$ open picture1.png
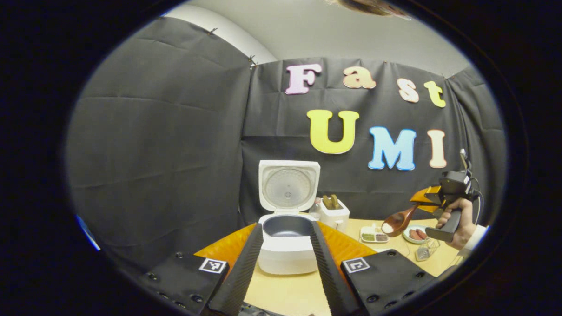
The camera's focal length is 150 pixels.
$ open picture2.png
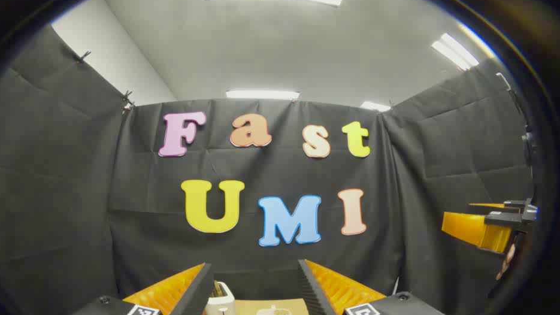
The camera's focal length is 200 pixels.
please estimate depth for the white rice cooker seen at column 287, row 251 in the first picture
13.1in.
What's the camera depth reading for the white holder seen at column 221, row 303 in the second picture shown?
20.9in.
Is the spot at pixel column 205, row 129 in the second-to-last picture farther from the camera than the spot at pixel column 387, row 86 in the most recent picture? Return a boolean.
False
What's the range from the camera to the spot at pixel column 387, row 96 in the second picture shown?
110.5in.
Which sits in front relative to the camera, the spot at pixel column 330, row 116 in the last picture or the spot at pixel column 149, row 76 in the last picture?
The spot at pixel column 330, row 116 in the last picture.
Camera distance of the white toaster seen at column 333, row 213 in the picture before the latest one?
24.4in.
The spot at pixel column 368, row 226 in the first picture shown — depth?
25.6in.
